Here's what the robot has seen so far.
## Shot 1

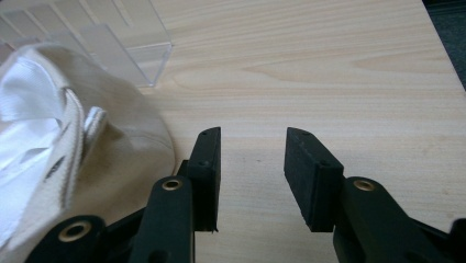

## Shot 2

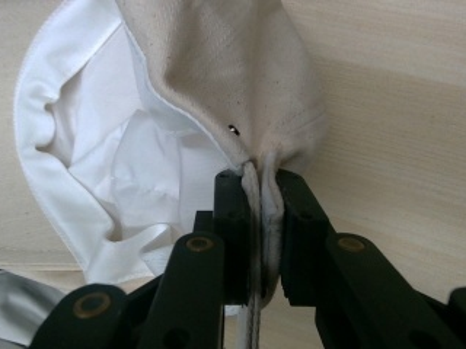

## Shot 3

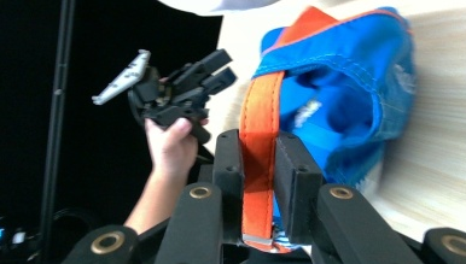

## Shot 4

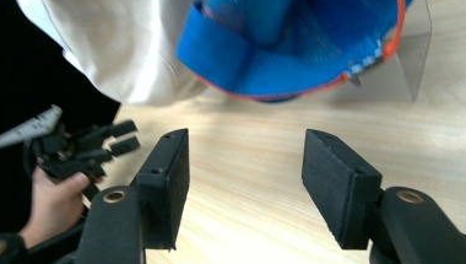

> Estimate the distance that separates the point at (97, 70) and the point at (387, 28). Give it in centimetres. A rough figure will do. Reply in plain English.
Around 22 cm.
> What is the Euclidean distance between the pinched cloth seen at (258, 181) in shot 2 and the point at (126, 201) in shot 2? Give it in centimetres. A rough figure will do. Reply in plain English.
~12 cm
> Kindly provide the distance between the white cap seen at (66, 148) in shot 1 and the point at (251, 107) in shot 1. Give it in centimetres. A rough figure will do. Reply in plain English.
My estimate is 13 cm.
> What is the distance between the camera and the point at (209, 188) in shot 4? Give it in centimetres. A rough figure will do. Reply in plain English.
That's 33 cm.
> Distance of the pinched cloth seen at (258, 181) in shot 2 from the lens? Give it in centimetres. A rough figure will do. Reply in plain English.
About 9 cm.
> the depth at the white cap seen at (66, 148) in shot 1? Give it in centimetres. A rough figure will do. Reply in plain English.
Estimated at 8 cm.
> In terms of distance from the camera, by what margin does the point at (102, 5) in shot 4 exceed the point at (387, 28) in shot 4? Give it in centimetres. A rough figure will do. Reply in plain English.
3 cm, approximately.
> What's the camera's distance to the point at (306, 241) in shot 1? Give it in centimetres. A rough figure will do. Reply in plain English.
I'd estimate 13 cm.
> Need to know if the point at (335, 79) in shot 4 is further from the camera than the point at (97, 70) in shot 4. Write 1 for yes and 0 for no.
0
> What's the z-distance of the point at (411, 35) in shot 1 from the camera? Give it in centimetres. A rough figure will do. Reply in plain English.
The point at (411, 35) in shot 1 sits about 18 cm away.
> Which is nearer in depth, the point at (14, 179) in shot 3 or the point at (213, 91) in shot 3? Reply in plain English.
The point at (213, 91) in shot 3 is closer.
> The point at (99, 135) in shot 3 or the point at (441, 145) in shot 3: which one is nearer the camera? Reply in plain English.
That would be the point at (441, 145) in shot 3.
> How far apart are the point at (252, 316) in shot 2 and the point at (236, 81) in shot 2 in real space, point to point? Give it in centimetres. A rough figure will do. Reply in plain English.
Best guess: 7 cm.
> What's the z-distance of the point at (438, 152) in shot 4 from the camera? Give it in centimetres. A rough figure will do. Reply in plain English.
The camera is 19 cm from the point at (438, 152) in shot 4.
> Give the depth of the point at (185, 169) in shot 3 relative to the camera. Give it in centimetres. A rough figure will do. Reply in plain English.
About 41 cm from the camera.
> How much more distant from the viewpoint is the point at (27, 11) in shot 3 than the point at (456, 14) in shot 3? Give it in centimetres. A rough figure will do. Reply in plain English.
by 78 cm
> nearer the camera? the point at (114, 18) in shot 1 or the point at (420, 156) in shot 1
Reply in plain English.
The point at (420, 156) in shot 1 is closest.
